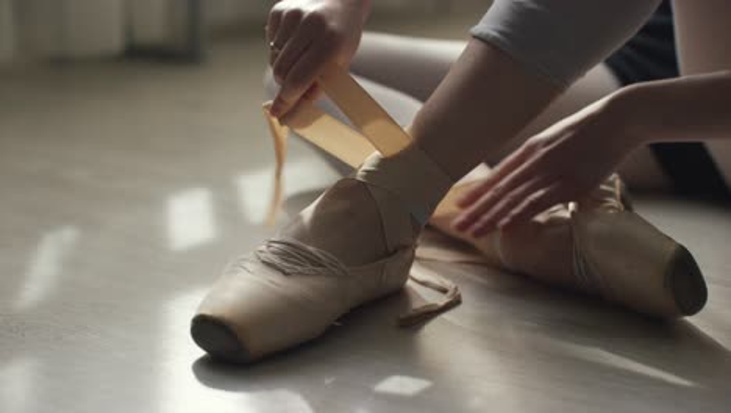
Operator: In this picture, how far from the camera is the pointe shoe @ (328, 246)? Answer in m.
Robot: 1.14 metres
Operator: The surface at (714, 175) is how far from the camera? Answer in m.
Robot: 1.46 metres
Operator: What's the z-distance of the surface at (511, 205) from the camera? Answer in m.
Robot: 1.25 metres
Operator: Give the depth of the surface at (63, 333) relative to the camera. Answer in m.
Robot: 1.13 metres
